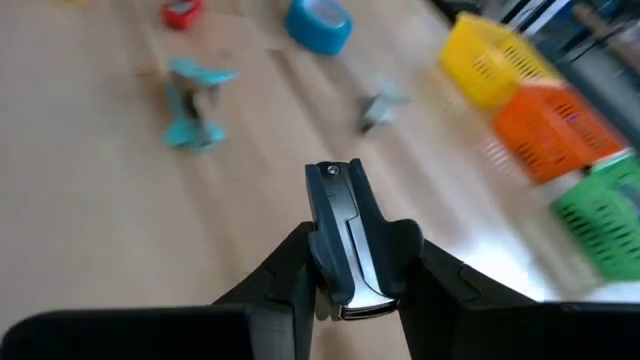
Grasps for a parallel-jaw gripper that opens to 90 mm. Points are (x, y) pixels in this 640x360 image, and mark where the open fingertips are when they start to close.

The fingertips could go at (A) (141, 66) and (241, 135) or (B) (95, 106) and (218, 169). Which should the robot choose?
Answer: A

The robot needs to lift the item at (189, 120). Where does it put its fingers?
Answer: [[132, 76], [241, 134]]

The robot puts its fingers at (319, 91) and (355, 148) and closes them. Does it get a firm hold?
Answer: No

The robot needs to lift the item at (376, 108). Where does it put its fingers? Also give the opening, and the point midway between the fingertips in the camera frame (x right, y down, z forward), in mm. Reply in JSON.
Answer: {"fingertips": [[350, 94], [387, 133]], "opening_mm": 46, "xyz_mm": [35, -55, 270]}

